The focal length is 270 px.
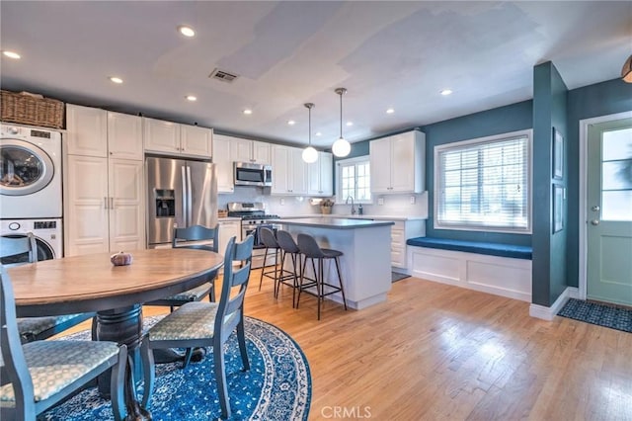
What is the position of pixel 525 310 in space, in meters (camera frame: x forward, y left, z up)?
(2.89, -2.22, -1.06)

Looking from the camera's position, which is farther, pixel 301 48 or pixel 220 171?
pixel 220 171

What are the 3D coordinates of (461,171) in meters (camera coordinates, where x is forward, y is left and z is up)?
(4.21, -2.25, 0.60)

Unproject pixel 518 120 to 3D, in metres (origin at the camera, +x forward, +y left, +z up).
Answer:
(3.60, -2.68, 1.19)

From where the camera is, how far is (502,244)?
372cm

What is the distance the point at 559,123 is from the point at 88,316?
4539 mm

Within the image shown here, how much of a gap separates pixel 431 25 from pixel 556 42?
1.17 metres

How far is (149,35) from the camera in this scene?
2.09 meters

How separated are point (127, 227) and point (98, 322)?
7.43 ft

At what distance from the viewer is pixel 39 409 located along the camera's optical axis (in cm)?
100

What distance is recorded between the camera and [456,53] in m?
2.42

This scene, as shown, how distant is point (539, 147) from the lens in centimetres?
270

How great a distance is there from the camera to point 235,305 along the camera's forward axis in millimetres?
1560

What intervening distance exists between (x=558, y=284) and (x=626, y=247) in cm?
82

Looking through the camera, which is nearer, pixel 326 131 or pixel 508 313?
pixel 508 313

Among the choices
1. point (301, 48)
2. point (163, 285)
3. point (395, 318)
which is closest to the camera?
point (163, 285)

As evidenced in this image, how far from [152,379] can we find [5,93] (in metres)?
3.39

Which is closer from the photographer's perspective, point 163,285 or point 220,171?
point 163,285

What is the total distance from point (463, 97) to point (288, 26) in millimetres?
2476

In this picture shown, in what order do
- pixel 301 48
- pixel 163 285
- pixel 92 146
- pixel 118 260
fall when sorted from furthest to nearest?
pixel 92 146, pixel 301 48, pixel 118 260, pixel 163 285

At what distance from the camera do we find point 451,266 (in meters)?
3.85

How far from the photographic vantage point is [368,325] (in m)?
2.58

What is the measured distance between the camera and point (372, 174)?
507cm
